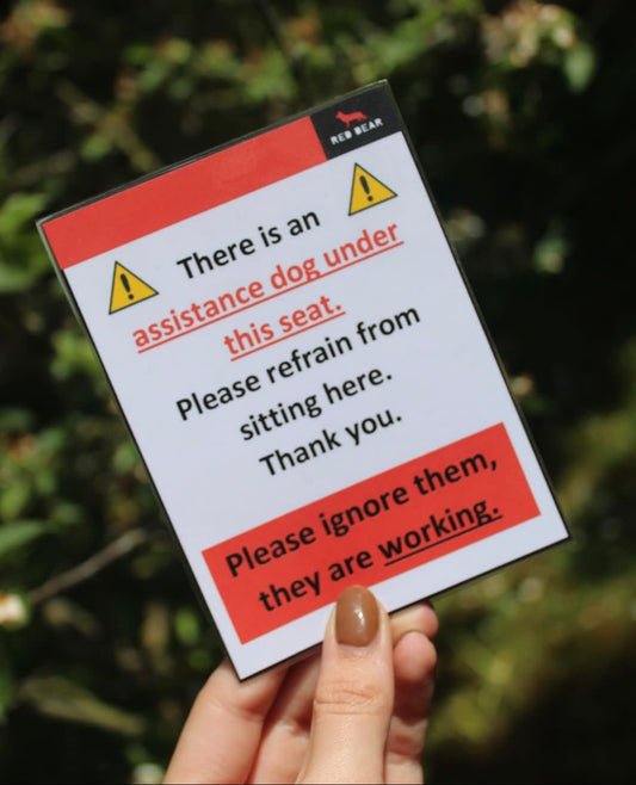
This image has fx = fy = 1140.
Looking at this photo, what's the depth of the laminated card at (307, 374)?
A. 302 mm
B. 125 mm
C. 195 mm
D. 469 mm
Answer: A. 302 mm
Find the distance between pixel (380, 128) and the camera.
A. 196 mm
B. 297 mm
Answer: B. 297 mm
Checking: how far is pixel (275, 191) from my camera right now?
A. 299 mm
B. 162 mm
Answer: A. 299 mm
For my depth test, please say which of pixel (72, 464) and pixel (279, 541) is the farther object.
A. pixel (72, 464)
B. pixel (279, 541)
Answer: A. pixel (72, 464)
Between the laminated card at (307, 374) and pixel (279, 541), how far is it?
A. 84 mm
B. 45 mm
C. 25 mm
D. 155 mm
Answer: B. 45 mm
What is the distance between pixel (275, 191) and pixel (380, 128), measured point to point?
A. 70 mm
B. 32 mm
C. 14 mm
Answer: B. 32 mm
